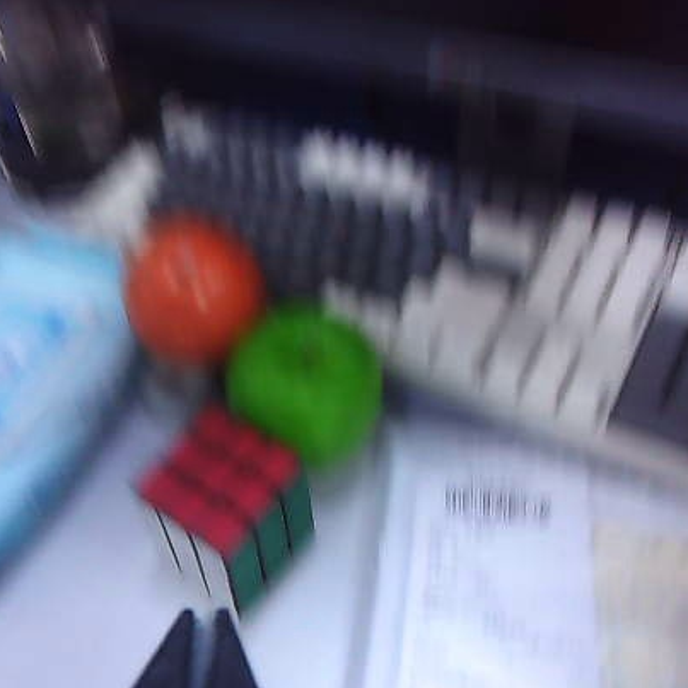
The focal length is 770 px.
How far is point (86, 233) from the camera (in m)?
0.521
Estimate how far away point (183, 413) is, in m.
0.440
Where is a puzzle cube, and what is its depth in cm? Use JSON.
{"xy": [226, 495], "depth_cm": 34.1}
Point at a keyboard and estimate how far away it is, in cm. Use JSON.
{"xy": [635, 333], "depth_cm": 39.3}
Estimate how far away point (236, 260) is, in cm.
40.9
